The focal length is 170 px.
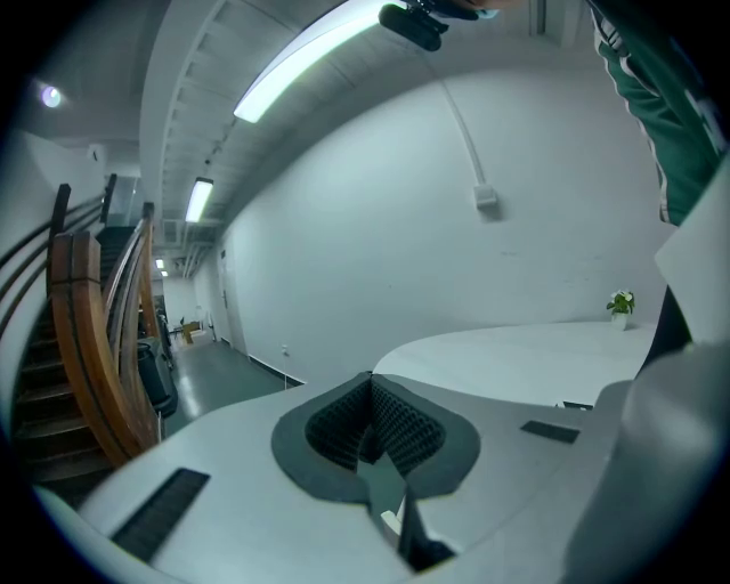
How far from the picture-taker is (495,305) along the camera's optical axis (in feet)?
2.17

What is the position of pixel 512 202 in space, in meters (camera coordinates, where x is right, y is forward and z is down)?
(0.630, 0.567, -0.378)

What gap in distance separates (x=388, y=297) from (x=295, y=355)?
3.752ft

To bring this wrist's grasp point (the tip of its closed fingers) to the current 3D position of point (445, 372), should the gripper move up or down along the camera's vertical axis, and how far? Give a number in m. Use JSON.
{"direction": "down", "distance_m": 0.171}

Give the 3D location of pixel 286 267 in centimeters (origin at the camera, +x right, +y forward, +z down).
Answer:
(-70.0, 144.1, -19.8)

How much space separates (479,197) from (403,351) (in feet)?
2.32

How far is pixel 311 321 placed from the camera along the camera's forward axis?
1.33 m

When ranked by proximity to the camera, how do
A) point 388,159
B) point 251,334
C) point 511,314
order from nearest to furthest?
point 511,314, point 388,159, point 251,334

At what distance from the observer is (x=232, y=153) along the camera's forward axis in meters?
1.31

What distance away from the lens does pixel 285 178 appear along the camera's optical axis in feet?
4.49

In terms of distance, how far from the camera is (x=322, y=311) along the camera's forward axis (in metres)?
1.25

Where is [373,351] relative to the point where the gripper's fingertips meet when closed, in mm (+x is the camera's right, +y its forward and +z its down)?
(36, 930, 332)

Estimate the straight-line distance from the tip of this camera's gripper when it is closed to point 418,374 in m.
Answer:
0.40

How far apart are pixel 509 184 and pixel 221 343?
5006 millimetres

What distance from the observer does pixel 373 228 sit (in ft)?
3.11

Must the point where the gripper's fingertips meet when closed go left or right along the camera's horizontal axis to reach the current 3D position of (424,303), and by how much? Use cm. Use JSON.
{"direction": "right", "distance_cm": 28.5}

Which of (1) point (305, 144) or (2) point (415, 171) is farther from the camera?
(1) point (305, 144)

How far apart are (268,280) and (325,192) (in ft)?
3.50

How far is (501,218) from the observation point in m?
0.61

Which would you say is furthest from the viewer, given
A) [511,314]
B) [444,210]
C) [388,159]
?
[388,159]

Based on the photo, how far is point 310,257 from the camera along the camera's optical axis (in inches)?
49.42

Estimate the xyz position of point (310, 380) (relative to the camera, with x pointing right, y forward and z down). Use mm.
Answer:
(-512, 1451, 835)

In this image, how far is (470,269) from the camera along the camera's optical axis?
707 mm

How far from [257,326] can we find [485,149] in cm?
261.5

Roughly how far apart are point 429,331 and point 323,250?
2.822 ft

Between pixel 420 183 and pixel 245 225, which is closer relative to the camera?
pixel 420 183

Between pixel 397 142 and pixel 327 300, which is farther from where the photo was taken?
pixel 327 300
